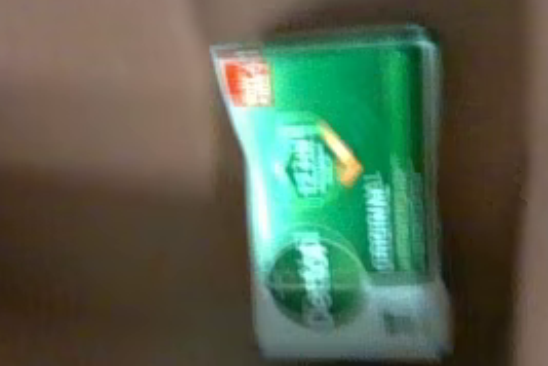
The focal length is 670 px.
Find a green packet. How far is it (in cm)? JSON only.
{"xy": [329, 91], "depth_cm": 16.5}
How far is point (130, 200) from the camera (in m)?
0.214
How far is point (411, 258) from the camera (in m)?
0.177
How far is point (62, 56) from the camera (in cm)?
20.4
